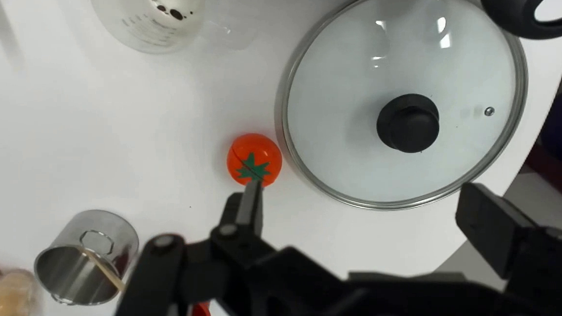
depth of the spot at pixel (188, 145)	413 mm.
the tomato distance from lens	367 mm.
